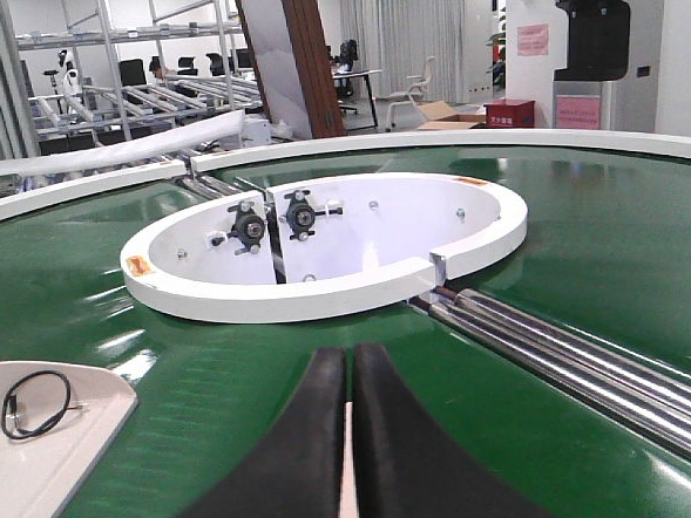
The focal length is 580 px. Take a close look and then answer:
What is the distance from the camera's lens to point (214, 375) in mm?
594

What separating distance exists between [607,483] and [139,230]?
0.949 meters

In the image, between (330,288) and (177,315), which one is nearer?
(330,288)

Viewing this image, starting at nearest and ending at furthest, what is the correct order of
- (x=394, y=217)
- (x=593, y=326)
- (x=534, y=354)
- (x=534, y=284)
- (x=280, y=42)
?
(x=534, y=354) < (x=593, y=326) < (x=534, y=284) < (x=394, y=217) < (x=280, y=42)

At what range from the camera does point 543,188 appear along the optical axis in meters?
1.149

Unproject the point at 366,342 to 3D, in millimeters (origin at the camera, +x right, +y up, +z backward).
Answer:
(23, -90, -628)

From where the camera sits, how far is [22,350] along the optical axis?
69.0 cm

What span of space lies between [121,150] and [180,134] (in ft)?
0.664

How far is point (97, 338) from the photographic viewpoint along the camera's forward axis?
70.2 centimetres

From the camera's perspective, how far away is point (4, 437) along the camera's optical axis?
52.7 cm

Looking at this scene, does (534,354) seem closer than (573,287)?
Yes

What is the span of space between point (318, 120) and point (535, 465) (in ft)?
6.076

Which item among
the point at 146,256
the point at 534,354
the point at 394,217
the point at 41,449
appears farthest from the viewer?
the point at 394,217

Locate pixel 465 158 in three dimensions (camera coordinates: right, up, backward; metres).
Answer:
(0.308, 0.259, -1.487)

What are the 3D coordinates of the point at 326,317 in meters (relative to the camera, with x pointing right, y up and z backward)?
(-0.022, -0.068, -0.677)

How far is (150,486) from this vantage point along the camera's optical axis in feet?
1.487

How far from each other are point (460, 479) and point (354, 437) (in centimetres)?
2.9

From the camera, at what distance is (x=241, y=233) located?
1117mm

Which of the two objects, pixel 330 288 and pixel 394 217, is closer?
pixel 330 288

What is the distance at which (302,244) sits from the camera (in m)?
1.214

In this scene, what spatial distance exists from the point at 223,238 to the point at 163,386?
542 millimetres

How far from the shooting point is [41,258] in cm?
101.1

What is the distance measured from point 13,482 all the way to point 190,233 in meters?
0.610
